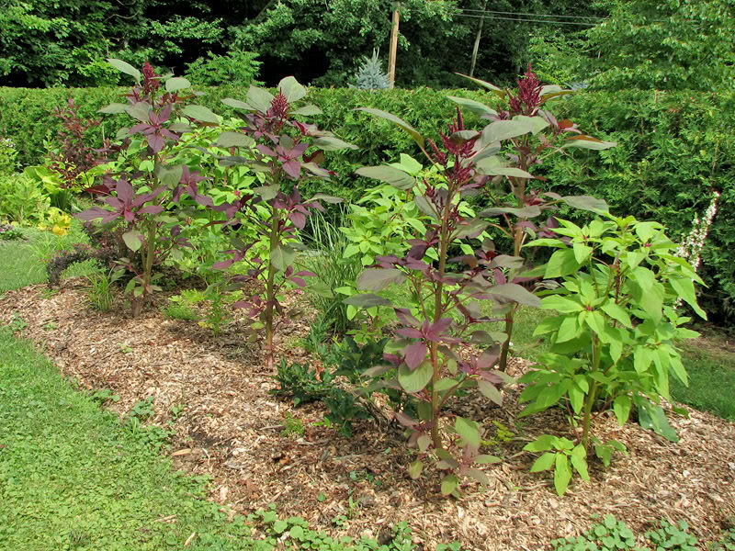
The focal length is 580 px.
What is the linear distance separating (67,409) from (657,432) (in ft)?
9.38

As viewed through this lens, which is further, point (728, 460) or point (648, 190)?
point (648, 190)

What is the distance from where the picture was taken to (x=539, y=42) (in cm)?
2005

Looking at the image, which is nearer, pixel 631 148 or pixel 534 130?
pixel 534 130

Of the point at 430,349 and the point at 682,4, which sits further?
the point at 682,4

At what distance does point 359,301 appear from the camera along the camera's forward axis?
2.17 m

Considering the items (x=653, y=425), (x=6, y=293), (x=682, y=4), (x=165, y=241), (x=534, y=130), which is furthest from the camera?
(x=682, y=4)

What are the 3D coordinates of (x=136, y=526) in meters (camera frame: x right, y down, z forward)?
(-0.89, 0.96, 2.23)

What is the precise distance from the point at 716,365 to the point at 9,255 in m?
6.16

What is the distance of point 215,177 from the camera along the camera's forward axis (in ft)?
13.8

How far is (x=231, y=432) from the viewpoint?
2.78 m

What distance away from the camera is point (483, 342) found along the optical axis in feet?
7.04

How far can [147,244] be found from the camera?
3.96m

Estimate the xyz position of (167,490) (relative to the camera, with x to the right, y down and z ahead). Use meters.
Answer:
(-0.84, 0.90, 2.44)

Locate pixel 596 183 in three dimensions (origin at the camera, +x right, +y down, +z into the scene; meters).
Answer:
(2.05, -0.82, 5.20)

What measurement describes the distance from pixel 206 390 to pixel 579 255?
2.03 metres

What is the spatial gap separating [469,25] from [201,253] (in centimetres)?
2548

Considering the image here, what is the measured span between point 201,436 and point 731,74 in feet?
35.6

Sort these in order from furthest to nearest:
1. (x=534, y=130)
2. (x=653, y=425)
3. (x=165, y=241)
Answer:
(x=165, y=241), (x=653, y=425), (x=534, y=130)

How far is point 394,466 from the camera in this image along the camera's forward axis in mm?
2498

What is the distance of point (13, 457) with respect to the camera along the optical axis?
2.60 meters

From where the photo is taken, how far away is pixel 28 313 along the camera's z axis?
13.8ft

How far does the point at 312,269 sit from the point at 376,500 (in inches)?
92.5
